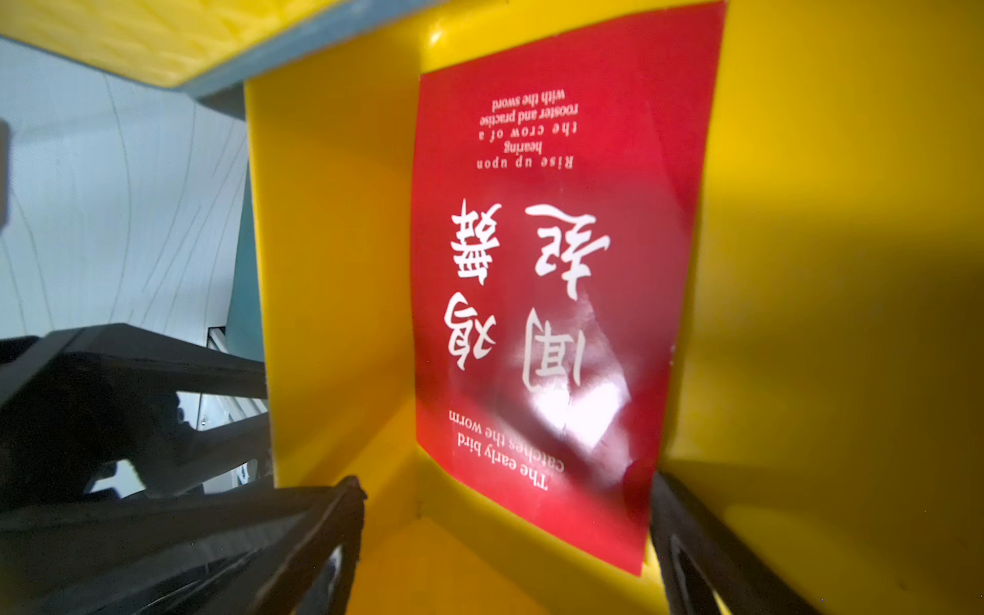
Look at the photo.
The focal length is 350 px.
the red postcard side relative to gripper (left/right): Right
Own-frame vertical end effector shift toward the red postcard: Up
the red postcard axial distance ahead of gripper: 0.028 metres
